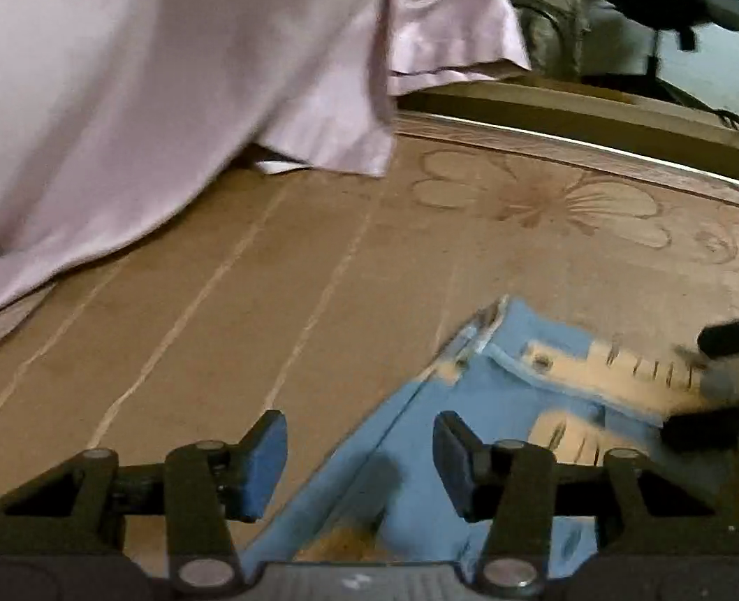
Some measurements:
1. What's the camera's distance to the surface at (55, 328)? A rough figure will do.
24 cm, roughly.
2. Do you think the surface at (108, 311) or the surface at (147, 372) is closer to the camera?
The surface at (147, 372) is closer.
3. In this picture, how far from the camera is the surface at (533, 89)? A rough figure will do.
Approximately 45 cm.
